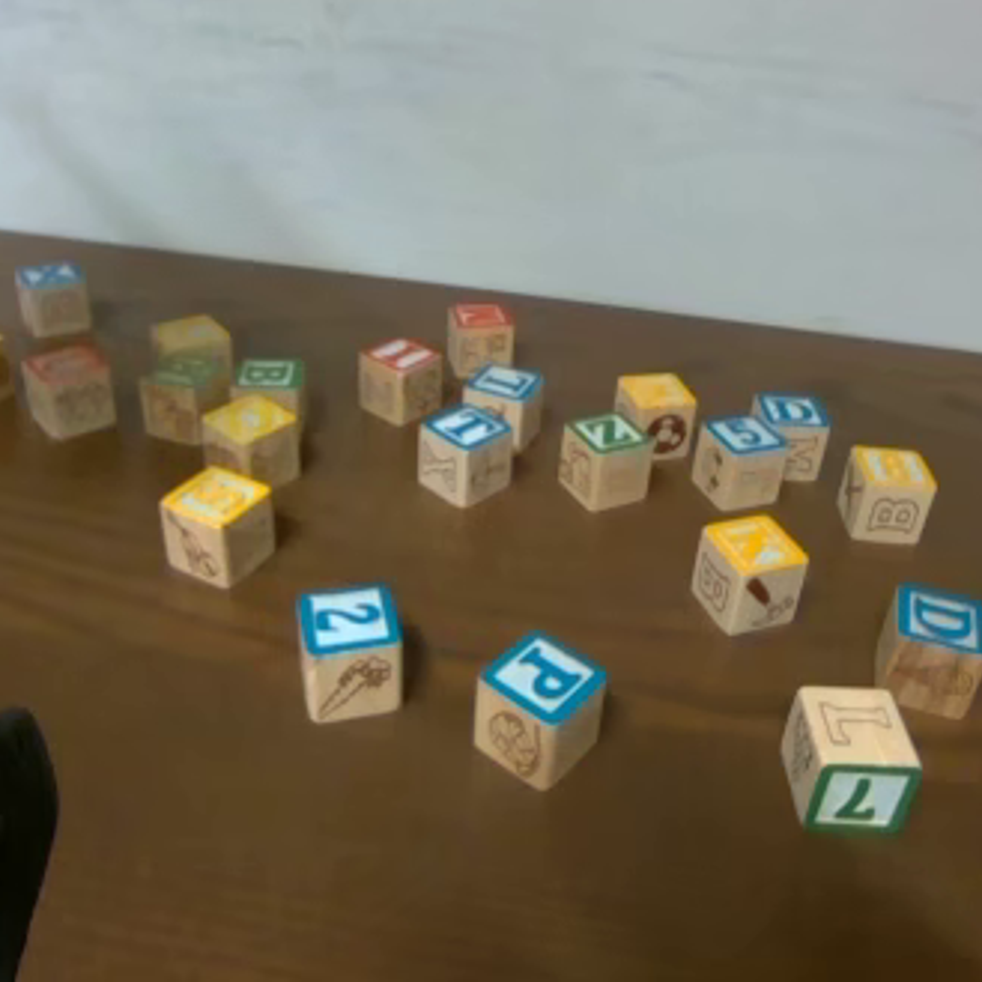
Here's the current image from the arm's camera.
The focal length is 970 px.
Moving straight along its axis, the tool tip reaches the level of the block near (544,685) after 16.4 centimetres.
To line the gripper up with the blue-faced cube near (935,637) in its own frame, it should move 13.5 centimetres right and 12.4 centimetres down.
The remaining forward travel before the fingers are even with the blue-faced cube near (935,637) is 19.8 centimetres.
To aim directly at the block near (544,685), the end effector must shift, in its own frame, down.
